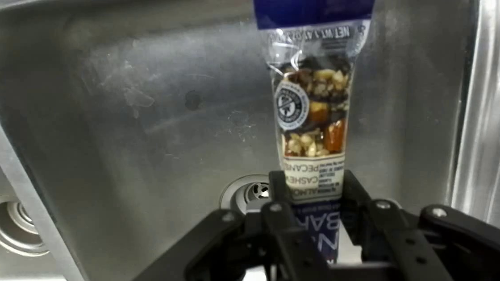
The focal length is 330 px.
the drain at x=9, y=225 camera range: 21 in
